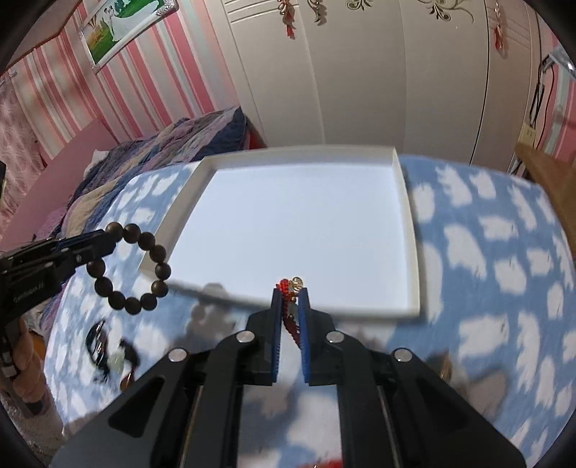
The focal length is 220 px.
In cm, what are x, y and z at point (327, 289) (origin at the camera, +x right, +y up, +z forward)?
(4.1, -5.5, 22.2)

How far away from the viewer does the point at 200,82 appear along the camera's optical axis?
138.9cm

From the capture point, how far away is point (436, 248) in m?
0.217

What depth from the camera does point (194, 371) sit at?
61 millimetres

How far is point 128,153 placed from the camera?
1430 mm

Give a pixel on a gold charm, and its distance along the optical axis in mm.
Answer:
(290, 288), 127 mm

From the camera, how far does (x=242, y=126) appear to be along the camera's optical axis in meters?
0.990

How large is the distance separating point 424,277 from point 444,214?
10.0 centimetres

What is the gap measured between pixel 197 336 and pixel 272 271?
0.383ft

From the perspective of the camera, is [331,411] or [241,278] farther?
[241,278]

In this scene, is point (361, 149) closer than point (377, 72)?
Yes

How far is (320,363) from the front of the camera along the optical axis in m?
0.067

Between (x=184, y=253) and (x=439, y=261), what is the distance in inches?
13.02

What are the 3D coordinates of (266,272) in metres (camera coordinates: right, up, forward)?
(-0.025, -0.040, 0.249)

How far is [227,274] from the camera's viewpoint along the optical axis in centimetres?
25.8

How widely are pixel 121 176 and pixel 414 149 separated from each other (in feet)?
5.558

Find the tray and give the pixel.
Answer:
(409, 230)

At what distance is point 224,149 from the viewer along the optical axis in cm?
92.1

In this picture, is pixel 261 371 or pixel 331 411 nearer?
pixel 261 371
